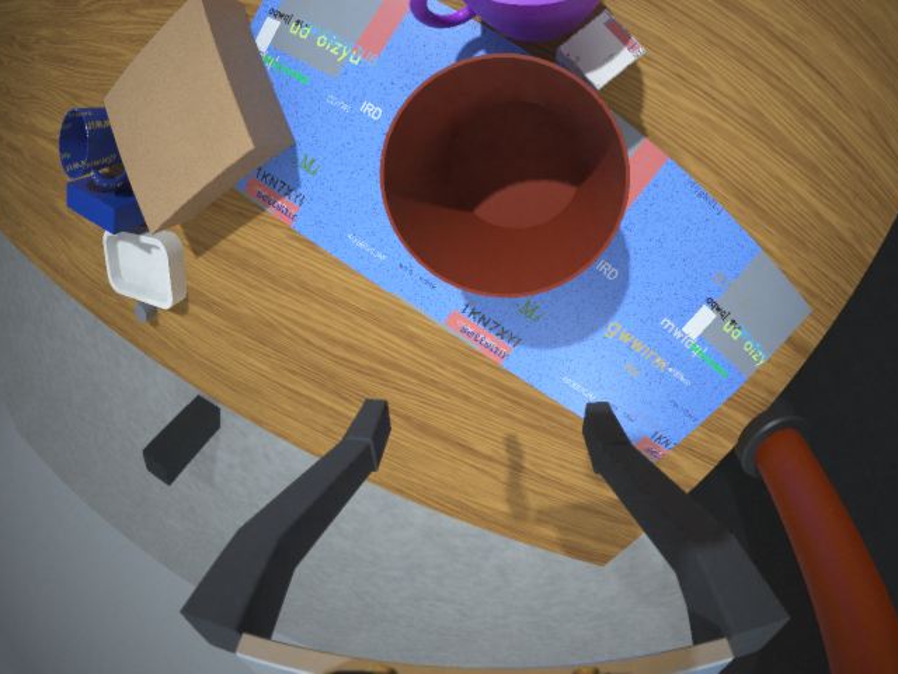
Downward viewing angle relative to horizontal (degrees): 60
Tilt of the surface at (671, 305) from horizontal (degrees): 0
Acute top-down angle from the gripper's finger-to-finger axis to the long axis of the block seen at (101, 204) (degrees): 23
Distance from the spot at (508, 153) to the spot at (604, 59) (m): 0.108
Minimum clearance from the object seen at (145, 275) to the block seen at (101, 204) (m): 0.011
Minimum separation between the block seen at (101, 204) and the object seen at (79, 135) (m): 0.013
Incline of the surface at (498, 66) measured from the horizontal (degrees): 84
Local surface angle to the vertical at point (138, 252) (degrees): 90
